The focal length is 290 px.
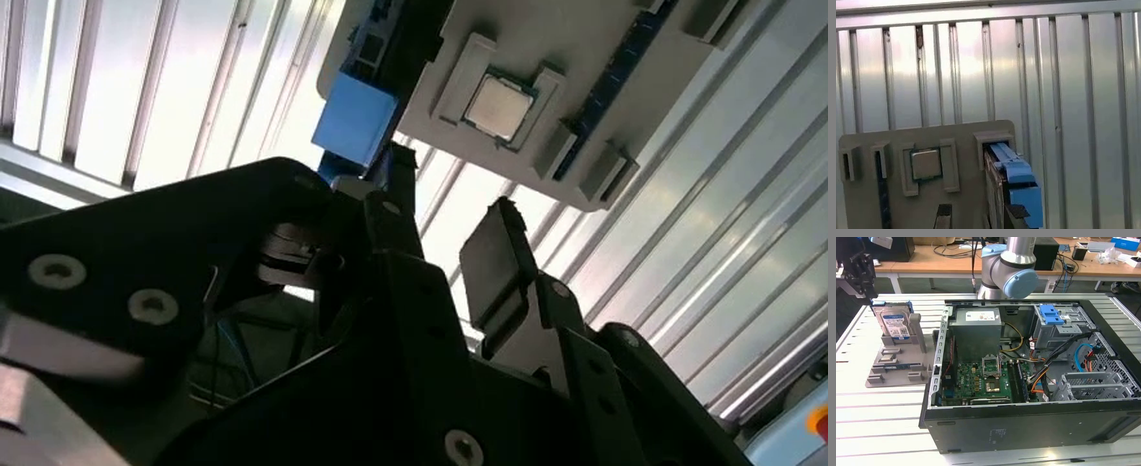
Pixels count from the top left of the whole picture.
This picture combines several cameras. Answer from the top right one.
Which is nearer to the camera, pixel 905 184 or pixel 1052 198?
pixel 905 184

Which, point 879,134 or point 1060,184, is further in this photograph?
point 1060,184

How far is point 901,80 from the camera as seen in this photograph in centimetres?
33.2

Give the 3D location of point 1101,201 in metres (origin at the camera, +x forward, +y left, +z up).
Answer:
(0.362, -0.137, -0.106)

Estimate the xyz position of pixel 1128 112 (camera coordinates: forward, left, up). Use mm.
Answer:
(361, -168, 3)

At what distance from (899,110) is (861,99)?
47 millimetres

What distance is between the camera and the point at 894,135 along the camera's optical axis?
0.326m

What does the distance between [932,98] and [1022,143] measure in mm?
120

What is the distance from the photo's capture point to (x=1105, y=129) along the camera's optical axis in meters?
0.359

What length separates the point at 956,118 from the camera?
34.0 centimetres

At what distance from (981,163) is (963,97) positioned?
83mm

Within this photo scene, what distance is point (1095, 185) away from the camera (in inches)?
14.22

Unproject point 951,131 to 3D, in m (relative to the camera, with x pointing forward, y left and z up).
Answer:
(0.332, 0.043, -0.020)

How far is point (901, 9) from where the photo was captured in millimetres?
331

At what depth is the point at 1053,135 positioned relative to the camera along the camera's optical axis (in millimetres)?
354

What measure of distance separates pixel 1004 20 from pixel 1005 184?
219 mm

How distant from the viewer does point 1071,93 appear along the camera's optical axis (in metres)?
0.354

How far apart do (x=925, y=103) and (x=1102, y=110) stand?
213mm

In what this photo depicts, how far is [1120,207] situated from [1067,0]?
258mm

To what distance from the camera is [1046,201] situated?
1.170 feet
